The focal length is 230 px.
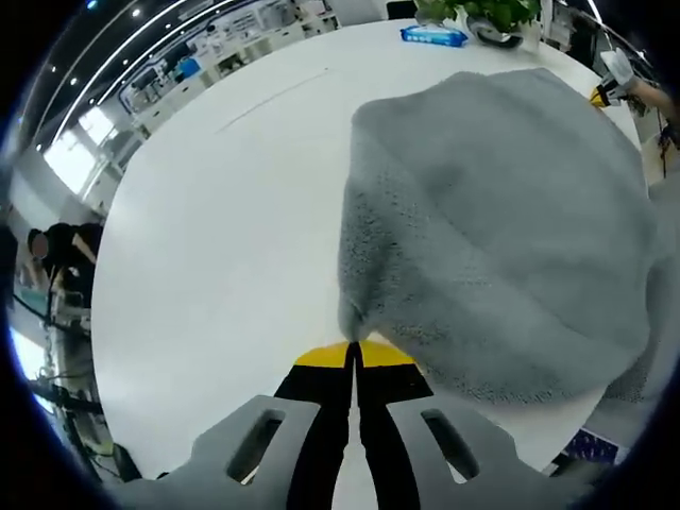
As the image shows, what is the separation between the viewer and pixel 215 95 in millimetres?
488

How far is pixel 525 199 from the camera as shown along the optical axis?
13.8cm

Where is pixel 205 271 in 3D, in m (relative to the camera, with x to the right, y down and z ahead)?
(-0.132, 0.021, 0.178)

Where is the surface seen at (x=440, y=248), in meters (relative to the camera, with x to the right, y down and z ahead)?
(0.061, -0.001, 0.140)

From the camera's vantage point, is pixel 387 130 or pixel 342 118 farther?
pixel 342 118

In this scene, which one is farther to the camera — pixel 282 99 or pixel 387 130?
pixel 282 99

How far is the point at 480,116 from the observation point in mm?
190

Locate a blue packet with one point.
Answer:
(434,36)

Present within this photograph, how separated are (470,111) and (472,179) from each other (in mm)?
118

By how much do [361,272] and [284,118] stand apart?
0.250 metres

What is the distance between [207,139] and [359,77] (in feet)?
0.935

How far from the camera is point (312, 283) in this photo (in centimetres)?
15.1

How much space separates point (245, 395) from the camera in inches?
4.87

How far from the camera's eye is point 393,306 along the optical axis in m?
0.132

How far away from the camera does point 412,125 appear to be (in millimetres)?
196

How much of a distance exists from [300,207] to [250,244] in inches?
2.08

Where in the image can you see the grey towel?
(499, 234)

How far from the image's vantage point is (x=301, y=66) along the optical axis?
0.392m

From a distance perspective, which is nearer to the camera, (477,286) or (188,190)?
(477,286)

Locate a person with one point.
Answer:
(53, 255)
